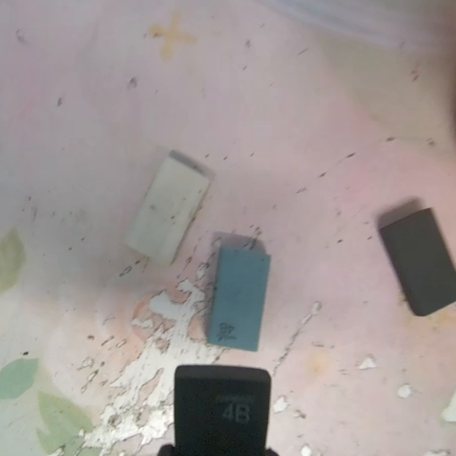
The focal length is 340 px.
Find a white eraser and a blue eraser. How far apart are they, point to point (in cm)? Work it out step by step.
White eraser: at (178, 187), depth ≈ 16.2 cm
Blue eraser: at (243, 266), depth ≈ 16.2 cm
Difference in the image plane ≈ 4.6 cm
Depth difference = 16.2 − 16.2 = 0.0 cm
Total distance = √(difference in the image plane² + depth difference²) = √(4.6² + 0.0²) = 4.6 cm
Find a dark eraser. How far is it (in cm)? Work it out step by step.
Pixel: (414, 243)
Edges: (404, 218), (441, 308)
Size in pixels = √((441 − 404)² + (308 − 218)²) = 97 px
True size ≈ 4.4 cm
Distance from the camera = focal length × true size ÷ size in pixels = 340 × 4.4 ÷ 97 = 15.4 cm
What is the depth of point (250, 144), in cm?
17.3
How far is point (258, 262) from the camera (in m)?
0.163
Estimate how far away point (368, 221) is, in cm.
17.4
